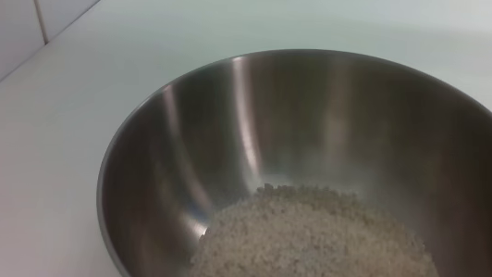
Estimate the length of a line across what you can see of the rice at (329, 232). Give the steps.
Actual size ≈ 12.9 cm
Edge pixels: (207, 232), (411, 232)
Size in pixels = 411 - 207 = 204 px
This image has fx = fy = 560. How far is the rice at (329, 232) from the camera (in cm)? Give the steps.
Distance = focal length × actual size / size in pixels = 560 × 12.9 / 204 = 35.4 cm
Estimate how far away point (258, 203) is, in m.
0.391
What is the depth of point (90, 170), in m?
0.438
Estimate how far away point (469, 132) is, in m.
0.343
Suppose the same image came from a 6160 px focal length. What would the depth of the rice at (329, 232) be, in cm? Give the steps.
Distance = focal length × actual size / size in pixels = 6160 × 12.9 / 204 = 389.5 cm
